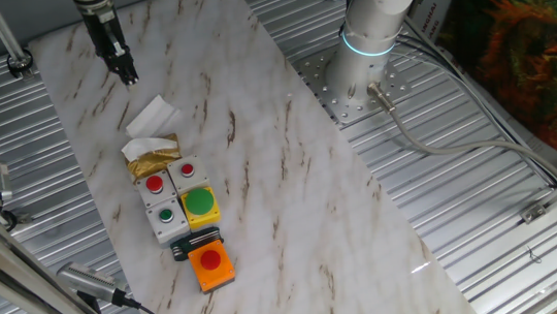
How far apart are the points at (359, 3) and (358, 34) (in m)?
0.073
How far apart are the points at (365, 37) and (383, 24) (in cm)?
5.2
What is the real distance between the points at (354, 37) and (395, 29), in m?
0.089
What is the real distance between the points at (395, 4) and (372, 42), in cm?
11.2
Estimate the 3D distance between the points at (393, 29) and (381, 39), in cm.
3.3
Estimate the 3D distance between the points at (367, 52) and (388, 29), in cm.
7.6
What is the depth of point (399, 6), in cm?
97.1
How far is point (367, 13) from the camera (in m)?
0.997
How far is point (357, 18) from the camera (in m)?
1.026
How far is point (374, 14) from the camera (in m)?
0.989
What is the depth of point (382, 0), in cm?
94.6
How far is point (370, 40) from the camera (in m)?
1.052
